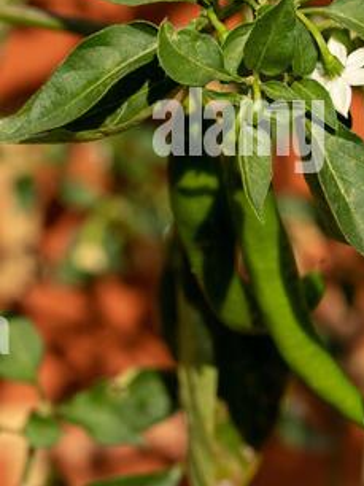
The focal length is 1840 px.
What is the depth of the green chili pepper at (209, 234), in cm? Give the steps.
Endpoints: (185, 156), (234, 330)
True size: about 7.0 cm
Apparent size = sqrt((234 - 185)^2 + (330 - 156)^2) = 181 px
Depth = focal length * true size / apparent size = 1840 * 7.0 / 181 = 71.2 cm
